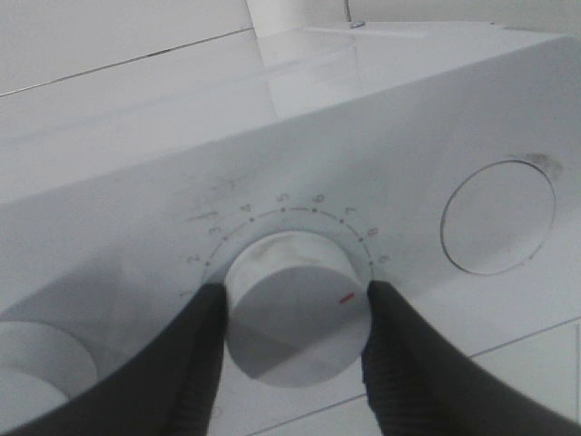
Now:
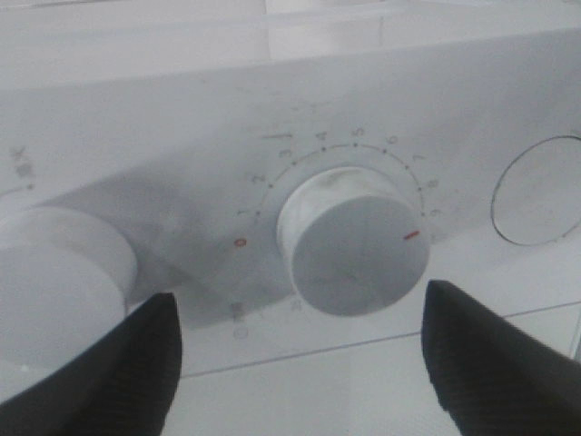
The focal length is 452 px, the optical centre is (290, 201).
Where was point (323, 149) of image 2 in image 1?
[251, 219]
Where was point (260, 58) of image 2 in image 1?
[169, 148]
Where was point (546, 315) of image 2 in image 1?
[537, 340]
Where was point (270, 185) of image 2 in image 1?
[207, 263]
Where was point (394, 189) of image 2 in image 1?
[326, 248]
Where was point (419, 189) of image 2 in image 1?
[361, 239]
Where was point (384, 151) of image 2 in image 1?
[314, 210]
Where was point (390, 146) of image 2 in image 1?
[319, 205]
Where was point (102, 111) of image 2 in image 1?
[26, 226]
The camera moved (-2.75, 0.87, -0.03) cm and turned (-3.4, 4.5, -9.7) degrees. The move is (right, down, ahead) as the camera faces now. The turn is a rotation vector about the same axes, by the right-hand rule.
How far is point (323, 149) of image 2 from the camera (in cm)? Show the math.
In image 1: (251, 219)
Lens distortion: small
Without the rotation = (251, 219) rotated by (3.4, -4.5, 9.7) degrees = (215, 182)
Disparity in x = 215 - 323 = -108 px
Pixels from centre = 215 - 290 = -75 px
Depth = (focal length * move right - pixels from centre * move ahead) / disparity = (452 * (-2.75) - (-75) * (-0.03)) / (-108) = (-1243 - 2.25) / (-108) = -1245.25 / (-108) = 11.5 cm
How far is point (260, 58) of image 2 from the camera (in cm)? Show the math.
In image 1: (169, 148)
Lens distortion: small
Without the rotation = (169, 148) rotated by (3.4, -4.5, 9.7) degrees = (142, 96)
Disparity in x = 142 - 260 = -118 px
Pixels from centre = 142 - 290 = -148 px
Depth = (focal length * move right - pixels from centre * move ahead) / disparity = (452 * (-2.75) - (-148) * (-0.03)) / (-118) = (-1243 - 4.44) / (-118) = -1247.44 / (-118) = 10.6 cm
